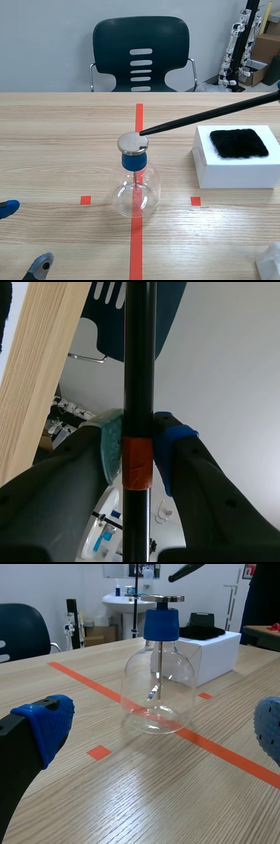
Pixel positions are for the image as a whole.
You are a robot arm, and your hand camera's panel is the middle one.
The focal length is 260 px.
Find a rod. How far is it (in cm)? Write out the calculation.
Pixel: (138, 354)
Endpoints: (123, 413), (152, 414)
Span in pixels = √((152 − 123)² + (414 − 413)²) = 29 px
Physical span ≈ 1.2 cm
Distance from the camera = focal length × physical span ÷ span in pixels = 260 × 1.2 ÷ 29 = 10.8 cm
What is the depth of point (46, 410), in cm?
50.4
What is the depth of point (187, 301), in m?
1.13
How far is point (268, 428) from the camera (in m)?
1.43
